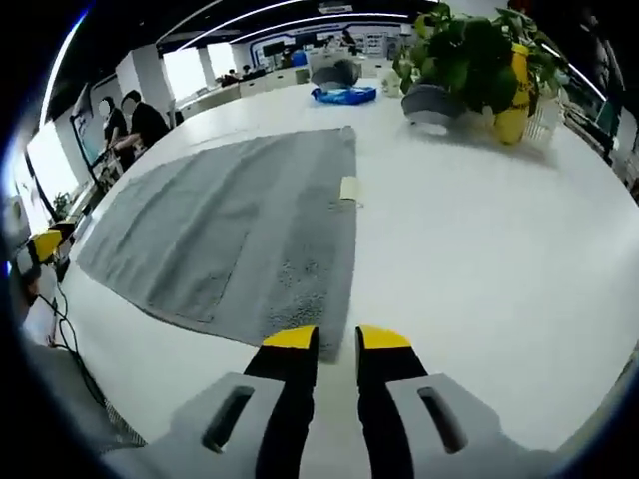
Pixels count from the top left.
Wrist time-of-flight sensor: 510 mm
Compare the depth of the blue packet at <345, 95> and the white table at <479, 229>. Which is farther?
the blue packet
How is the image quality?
Bright, slightly soft, with fisheye distortion
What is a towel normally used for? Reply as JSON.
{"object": "towel", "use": "drying or wiping things"}
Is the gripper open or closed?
Slightly open
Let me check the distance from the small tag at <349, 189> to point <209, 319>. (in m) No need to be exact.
around 0.18 m
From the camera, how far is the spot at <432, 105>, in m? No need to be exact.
around 0.26 m
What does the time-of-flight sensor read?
The time-of-flight sensor reads 510 mm.
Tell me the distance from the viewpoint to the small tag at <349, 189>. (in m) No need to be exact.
around 0.22 m
